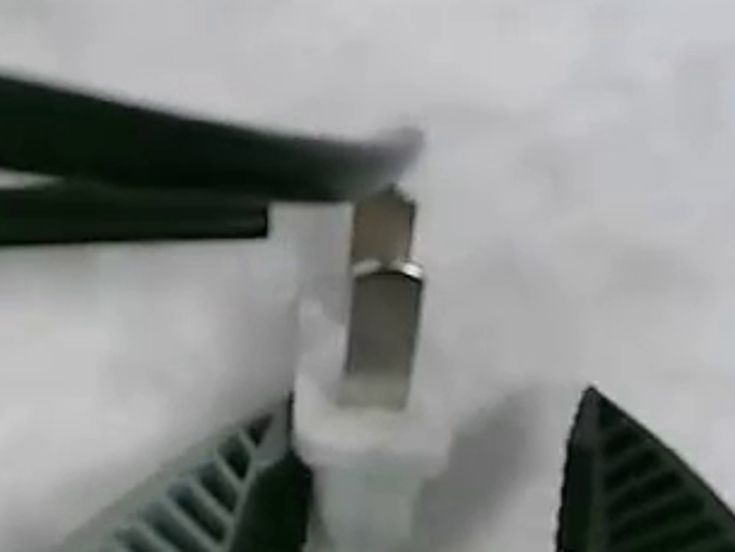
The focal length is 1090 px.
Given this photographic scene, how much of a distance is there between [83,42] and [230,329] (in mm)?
36

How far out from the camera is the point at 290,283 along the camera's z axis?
0.388 ft

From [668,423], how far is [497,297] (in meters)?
0.037

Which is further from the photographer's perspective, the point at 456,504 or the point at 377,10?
the point at 456,504

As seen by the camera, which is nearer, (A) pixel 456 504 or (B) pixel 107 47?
(B) pixel 107 47

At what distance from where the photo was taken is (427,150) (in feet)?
0.373

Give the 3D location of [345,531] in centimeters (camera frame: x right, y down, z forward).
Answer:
(-0.2, 2.8, 12.2)

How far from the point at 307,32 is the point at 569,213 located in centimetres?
4.0

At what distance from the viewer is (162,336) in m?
0.116

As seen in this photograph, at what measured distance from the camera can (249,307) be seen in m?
0.118

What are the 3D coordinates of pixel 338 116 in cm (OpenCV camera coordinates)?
(-0.3, -1.6, 10.8)

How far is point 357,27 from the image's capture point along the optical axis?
0.104m

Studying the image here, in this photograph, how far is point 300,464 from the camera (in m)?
0.120

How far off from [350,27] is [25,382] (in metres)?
0.049

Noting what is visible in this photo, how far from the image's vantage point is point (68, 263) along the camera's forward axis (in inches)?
4.24

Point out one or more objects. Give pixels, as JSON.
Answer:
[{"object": "two-prong plug", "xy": [365, 466]}]

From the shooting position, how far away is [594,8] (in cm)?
11.2
